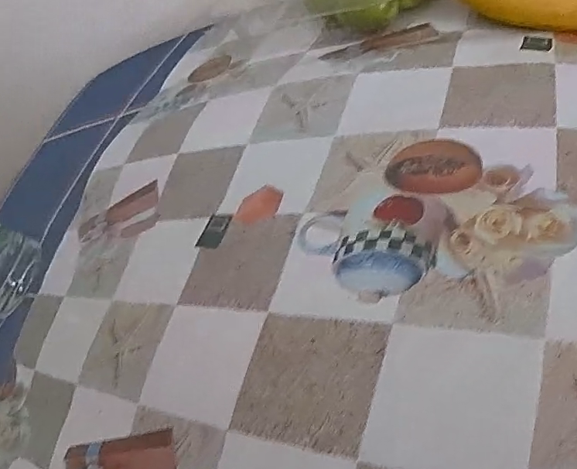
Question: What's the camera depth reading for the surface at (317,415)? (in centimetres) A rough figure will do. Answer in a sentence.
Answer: It's 19 cm away.

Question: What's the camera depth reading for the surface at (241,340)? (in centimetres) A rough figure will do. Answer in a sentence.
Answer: It's 23 cm away.

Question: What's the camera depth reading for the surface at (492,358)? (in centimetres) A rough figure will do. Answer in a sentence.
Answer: It's 17 cm away.

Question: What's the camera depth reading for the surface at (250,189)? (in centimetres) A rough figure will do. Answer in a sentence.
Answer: It's 30 cm away.

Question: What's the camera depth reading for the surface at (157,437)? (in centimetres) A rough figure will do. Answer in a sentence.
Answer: It's 22 cm away.

